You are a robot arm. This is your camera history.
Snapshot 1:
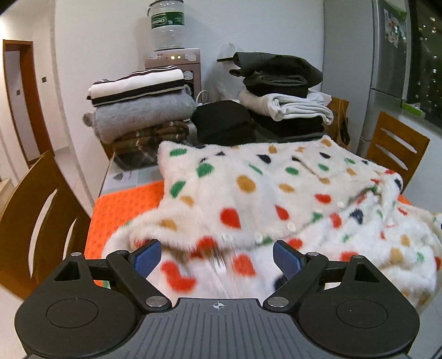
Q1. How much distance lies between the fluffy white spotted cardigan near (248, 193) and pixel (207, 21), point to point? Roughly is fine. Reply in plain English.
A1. The distance of the fluffy white spotted cardigan near (248, 193) from pixel (207, 21) is about 115cm.

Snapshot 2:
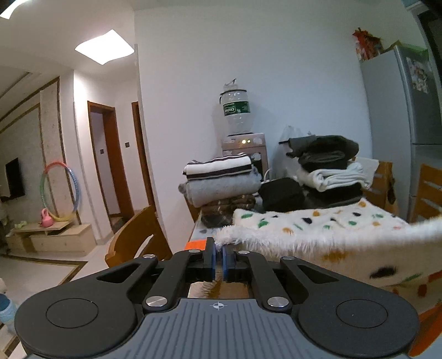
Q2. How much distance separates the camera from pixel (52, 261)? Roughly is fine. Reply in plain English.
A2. Pixel (52, 261) has a depth from the camera of 208cm.

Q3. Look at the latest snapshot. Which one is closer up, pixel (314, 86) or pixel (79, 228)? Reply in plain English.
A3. Looking at pixel (314, 86) and pixel (79, 228), the camera sits closer to pixel (314, 86).

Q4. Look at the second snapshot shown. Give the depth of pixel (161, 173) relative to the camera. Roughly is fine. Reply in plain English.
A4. Measured from the camera, pixel (161, 173) is 152cm away.

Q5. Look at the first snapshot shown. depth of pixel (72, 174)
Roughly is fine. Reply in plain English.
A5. Pixel (72, 174) appears at a camera distance of 209cm.

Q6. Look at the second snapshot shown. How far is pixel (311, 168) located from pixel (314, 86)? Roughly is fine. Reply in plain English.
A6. The straight-line distance between pixel (311, 168) and pixel (314, 86) is 90cm.

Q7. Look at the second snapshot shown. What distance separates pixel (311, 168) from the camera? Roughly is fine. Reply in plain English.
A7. Relative to the camera, pixel (311, 168) sits at a depth of 86cm.

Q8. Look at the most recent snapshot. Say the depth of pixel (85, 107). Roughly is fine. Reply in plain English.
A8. The depth of pixel (85, 107) is 241cm.

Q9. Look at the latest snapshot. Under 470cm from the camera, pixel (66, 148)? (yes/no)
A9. yes

